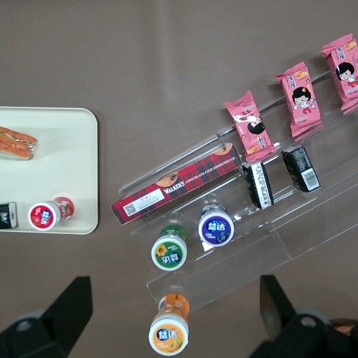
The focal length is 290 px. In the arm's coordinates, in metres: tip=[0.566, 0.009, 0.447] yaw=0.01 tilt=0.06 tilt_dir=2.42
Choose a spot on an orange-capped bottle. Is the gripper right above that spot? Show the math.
Orange-capped bottle: at (169, 328)
Going straight down, the gripper lands at: (202, 186)
Error right in the picture: about -0.041 m
Error up in the picture: about -0.171 m
Picture right, in the arm's axes = (cos(yaw), sin(yaw)) = (cos(0.01), sin(0.01)) = (1.000, 0.010)
Picture up, in the arm's axes = (-sin(yaw), cos(yaw)) = (-0.010, 1.000)
Move = error right * picture right + error up * picture up = -0.041 * (1.000, 0.010) + (-0.171) * (-0.010, 1.000) = (-0.039, -0.171) m
Target = tip + move = (0.566, 0.009) + (-0.039, -0.171) = (0.527, -0.162) m
Distance to move = sqrt((-0.039)^2 + (-0.171)^2) = 0.175 m
Lined up (within 0.02 m)? 0.175 >= 0.02, so no
